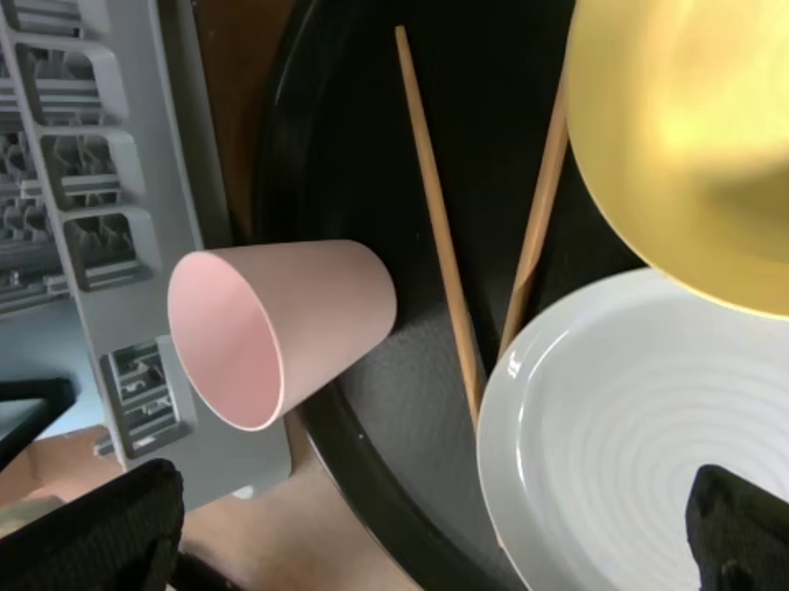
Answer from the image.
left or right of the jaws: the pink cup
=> left
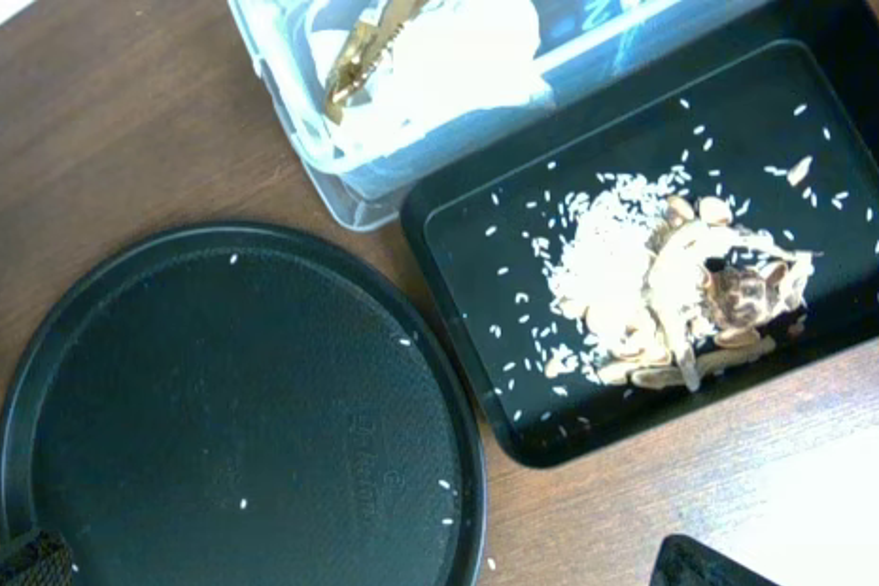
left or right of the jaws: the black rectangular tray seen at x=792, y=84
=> right
